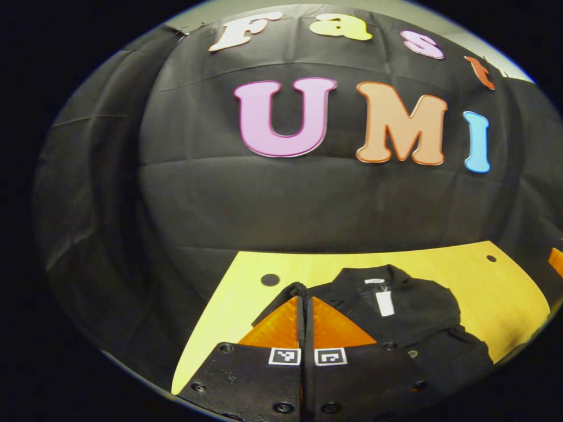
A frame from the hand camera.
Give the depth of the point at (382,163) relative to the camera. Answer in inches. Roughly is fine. 19in
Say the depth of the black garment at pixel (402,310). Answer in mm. 268mm
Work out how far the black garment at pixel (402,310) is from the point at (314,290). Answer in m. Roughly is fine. 0.21m
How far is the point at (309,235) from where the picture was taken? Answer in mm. 614mm
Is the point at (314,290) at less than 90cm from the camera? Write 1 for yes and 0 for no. 1
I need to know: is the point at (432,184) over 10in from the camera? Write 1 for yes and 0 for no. 1
